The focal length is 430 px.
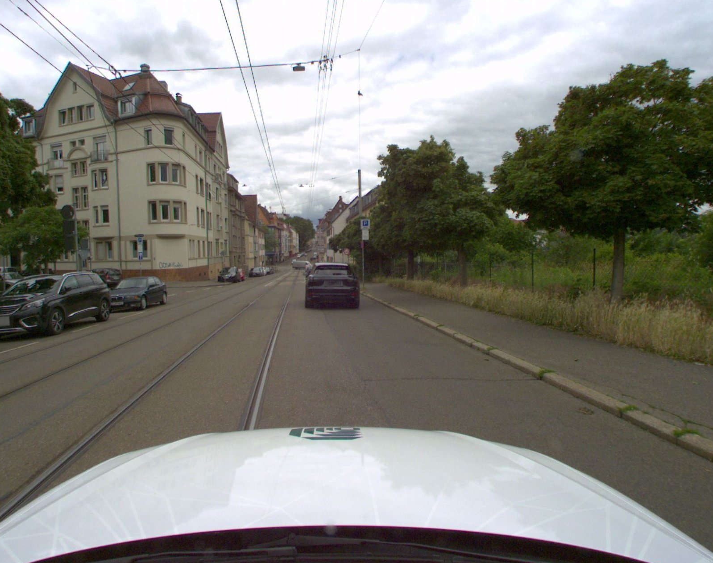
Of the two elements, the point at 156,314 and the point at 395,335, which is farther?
the point at 156,314

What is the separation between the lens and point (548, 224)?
34.0 feet

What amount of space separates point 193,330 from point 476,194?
35.9ft

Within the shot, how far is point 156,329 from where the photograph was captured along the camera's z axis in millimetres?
10310

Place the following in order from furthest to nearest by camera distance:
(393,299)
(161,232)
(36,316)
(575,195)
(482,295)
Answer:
1. (161,232)
2. (393,299)
3. (482,295)
4. (36,316)
5. (575,195)

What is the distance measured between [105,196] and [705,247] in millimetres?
41571

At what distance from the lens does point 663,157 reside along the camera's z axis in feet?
24.6

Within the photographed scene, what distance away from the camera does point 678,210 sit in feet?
27.6

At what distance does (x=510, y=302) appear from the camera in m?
12.0

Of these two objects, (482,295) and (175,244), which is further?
(175,244)

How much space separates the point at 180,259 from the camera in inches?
1482

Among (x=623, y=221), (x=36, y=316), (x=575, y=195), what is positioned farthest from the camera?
(x=36, y=316)

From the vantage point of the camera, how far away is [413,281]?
22478mm

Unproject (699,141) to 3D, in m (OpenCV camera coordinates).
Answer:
(5.27, -2.16, 7.13)

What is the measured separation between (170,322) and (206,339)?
351 cm

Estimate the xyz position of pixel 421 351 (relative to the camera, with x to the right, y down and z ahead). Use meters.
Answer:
(1.14, 1.23, 8.02)

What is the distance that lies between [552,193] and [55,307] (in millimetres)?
12222

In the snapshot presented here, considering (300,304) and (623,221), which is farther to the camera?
(300,304)

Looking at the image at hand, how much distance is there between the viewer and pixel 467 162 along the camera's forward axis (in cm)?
1735

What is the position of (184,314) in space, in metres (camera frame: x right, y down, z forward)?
(-5.74, 1.08, 13.95)

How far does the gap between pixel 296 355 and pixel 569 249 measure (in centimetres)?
2696

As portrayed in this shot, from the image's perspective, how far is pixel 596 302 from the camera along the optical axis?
928 centimetres

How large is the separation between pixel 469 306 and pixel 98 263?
3676 centimetres
